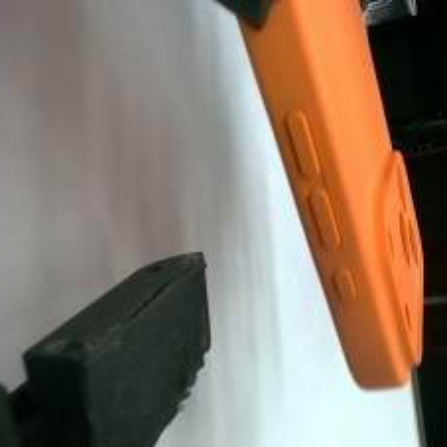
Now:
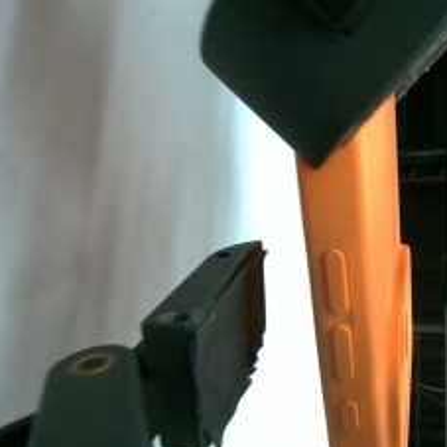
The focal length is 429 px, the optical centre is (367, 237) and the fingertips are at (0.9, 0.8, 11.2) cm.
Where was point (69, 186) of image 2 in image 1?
[61, 144]
